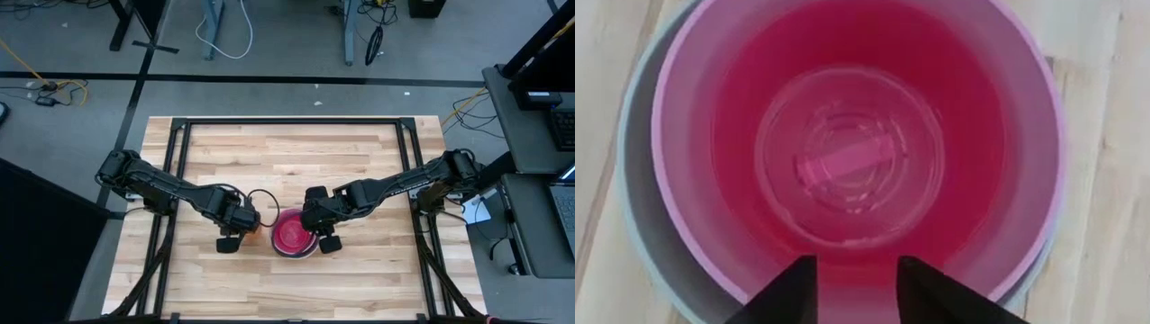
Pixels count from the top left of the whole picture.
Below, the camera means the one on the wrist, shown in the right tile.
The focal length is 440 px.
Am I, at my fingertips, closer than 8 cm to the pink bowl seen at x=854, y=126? nope
